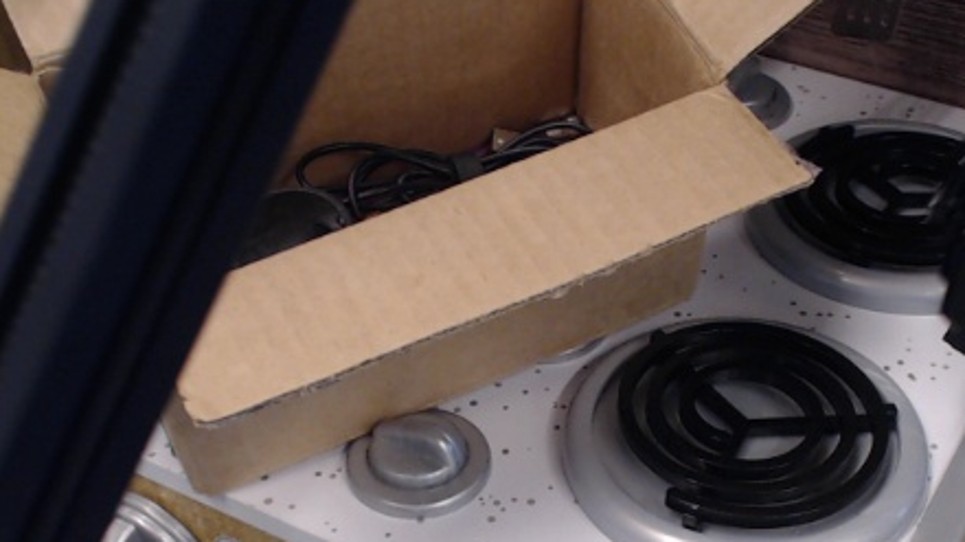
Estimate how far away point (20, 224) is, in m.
0.158
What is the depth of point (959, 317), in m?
0.472
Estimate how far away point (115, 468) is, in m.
0.172
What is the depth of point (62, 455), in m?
0.165
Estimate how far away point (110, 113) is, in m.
0.150
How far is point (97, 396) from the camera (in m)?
0.164
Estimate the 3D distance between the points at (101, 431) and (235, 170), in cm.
3.7
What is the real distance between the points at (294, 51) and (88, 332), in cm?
4.1
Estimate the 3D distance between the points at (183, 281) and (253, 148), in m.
0.019
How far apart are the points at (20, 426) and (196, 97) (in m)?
0.044
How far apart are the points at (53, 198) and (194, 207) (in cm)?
1.6
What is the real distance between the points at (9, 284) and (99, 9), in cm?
3.4
